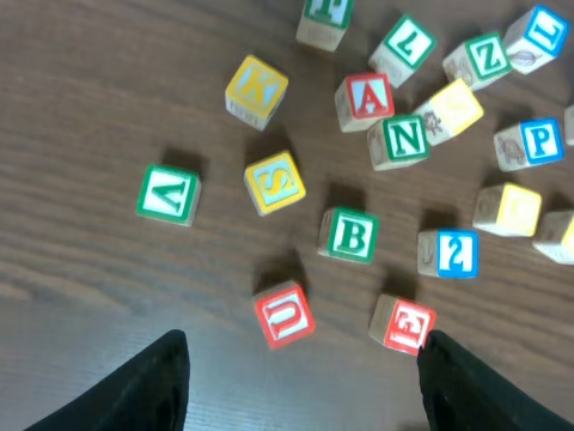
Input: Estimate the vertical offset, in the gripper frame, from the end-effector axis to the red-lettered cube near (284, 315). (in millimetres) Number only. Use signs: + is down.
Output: 85
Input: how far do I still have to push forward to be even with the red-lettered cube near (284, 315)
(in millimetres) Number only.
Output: 114
